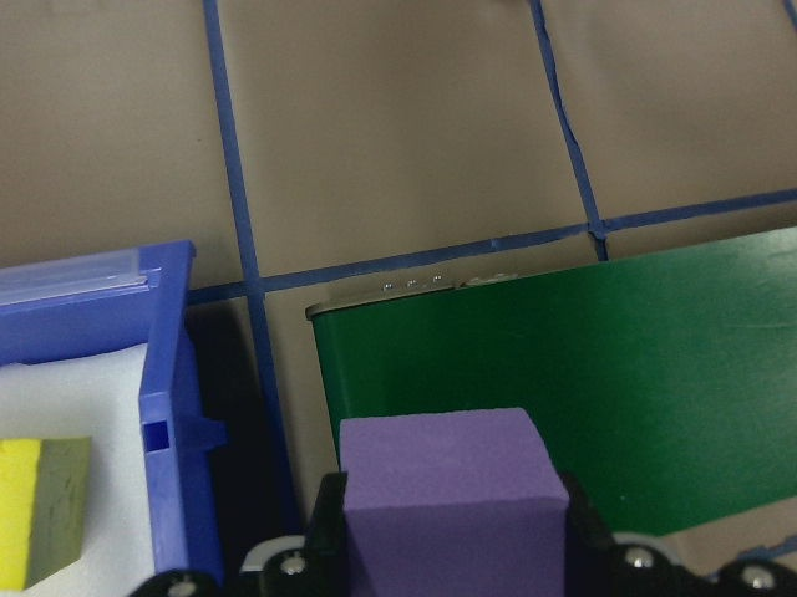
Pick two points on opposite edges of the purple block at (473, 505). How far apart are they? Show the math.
True span ≈ 5.0 cm
Edges: (345, 512), (567, 500)
Span in pixels = sqrt((567 - 345)^2 + (512 - 500)^2) = 222 px
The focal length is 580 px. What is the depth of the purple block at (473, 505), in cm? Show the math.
Distance from the camera = focal length * true span / span in pixels = 580 * 5.0 / 222 = 13.1 cm
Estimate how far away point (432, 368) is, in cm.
29.9
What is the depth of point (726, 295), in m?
0.33
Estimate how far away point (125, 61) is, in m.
0.40
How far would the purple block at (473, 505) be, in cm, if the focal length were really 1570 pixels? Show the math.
Distance from the camera = focal length * true span / span in pixels = 1570 * 5.0 / 222 = 35.4 cm
